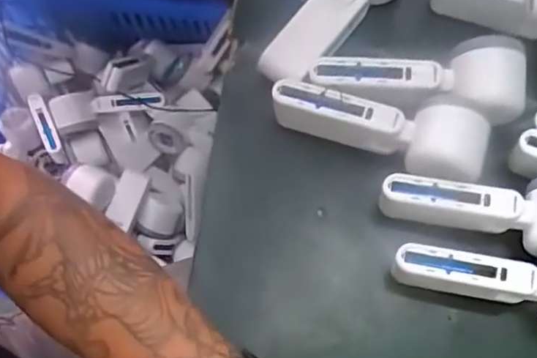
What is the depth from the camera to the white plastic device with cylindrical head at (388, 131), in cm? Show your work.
Opposite edges: (274, 113), (488, 146)
Actual span across the view ≈ 16.8 cm
Span in pixels = √((488 - 274)² + (146 - 113)²) = 217 px
Focal length ≈ 560 px
Depth = focal length × actual span / span in pixels = 560 × 16.8 / 217 = 43.4 cm
